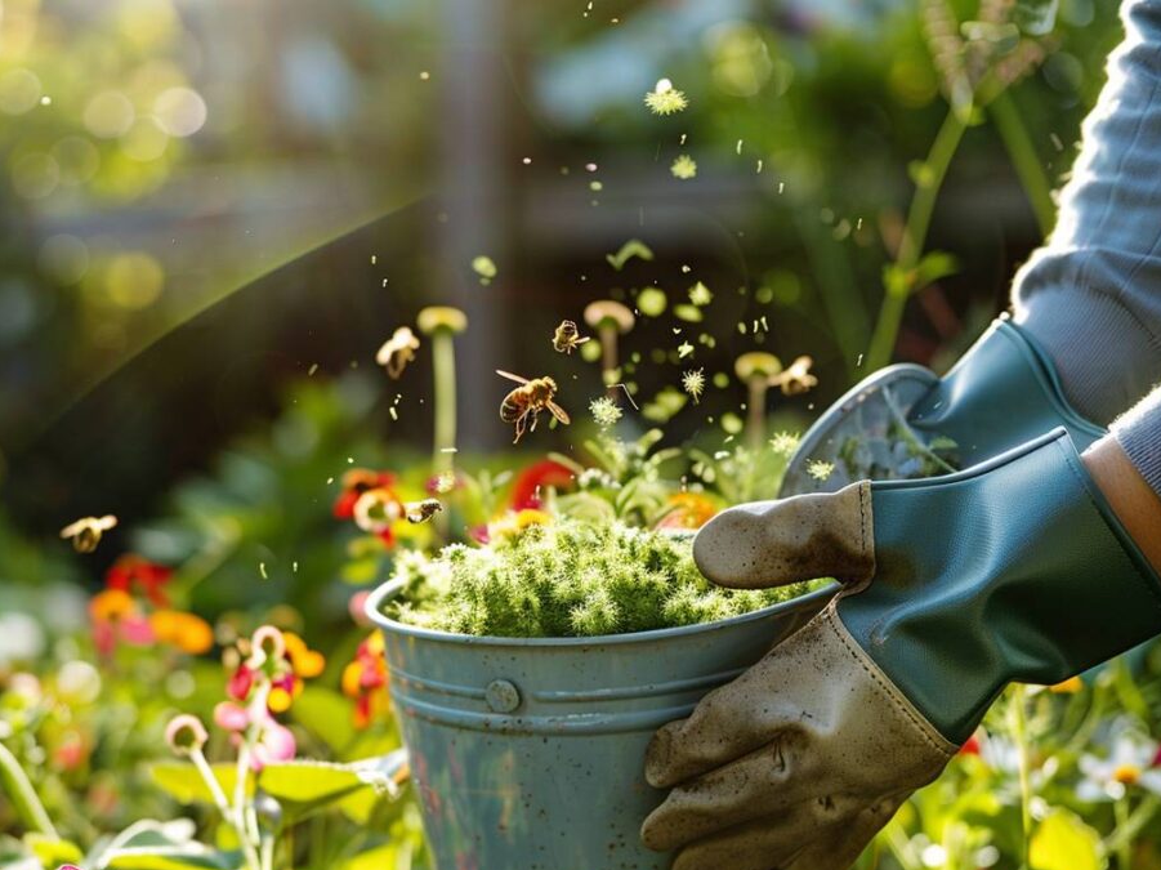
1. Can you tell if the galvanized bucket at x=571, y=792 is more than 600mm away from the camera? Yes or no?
Yes.
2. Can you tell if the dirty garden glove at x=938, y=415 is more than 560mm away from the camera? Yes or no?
Yes.
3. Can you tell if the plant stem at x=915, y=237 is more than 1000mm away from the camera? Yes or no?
Yes.
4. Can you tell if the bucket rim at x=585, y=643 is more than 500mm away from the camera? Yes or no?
Yes.
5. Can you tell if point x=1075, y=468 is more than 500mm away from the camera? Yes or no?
Yes.
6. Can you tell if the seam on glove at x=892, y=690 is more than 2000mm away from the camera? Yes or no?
No.
